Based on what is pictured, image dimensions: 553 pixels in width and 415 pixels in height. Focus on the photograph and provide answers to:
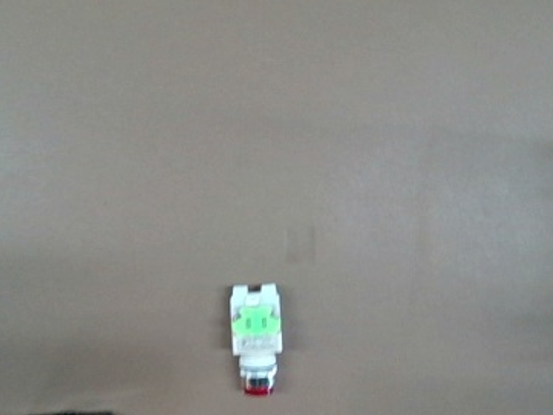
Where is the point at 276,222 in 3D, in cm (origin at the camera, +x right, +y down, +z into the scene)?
(0.0, 1.2, 46.5)

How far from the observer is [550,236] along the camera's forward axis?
48.5cm

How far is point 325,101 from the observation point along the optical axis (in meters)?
0.470

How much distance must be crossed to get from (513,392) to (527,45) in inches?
10.99

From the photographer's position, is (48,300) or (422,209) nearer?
(48,300)

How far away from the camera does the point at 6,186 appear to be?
0.446 metres

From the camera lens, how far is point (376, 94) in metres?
0.474

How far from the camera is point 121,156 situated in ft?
1.492

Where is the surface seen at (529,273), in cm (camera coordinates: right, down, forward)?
(20.3, 5.4, 48.2)

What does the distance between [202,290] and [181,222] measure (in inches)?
2.16

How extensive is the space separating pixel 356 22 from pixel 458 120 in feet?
0.366

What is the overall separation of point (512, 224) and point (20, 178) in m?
0.387

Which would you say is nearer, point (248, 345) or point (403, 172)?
point (248, 345)

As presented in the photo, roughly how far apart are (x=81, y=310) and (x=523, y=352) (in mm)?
353

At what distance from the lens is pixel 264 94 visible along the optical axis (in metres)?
0.466

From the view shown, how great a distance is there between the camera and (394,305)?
1.546 feet

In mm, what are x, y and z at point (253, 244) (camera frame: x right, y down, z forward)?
(-18, 29, 462)

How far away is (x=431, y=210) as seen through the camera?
476 millimetres

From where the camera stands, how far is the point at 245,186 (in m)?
0.463
